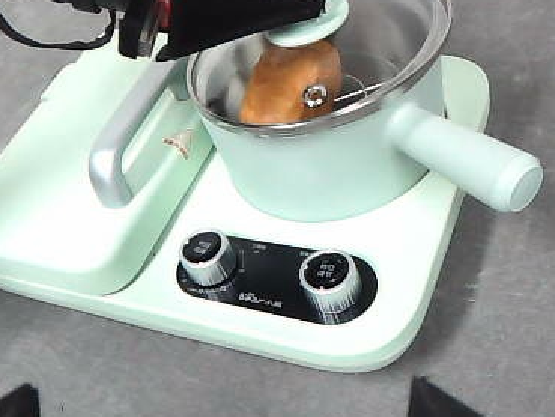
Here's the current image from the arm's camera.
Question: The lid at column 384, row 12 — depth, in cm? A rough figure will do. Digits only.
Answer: 43

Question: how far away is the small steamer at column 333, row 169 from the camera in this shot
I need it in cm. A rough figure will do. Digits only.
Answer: 40

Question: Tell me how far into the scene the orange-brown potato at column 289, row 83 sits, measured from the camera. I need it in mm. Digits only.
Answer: 409

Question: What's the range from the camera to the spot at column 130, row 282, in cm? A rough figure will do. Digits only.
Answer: 45

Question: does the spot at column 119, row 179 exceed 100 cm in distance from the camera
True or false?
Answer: false

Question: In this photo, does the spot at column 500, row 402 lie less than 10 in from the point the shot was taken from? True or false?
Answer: false

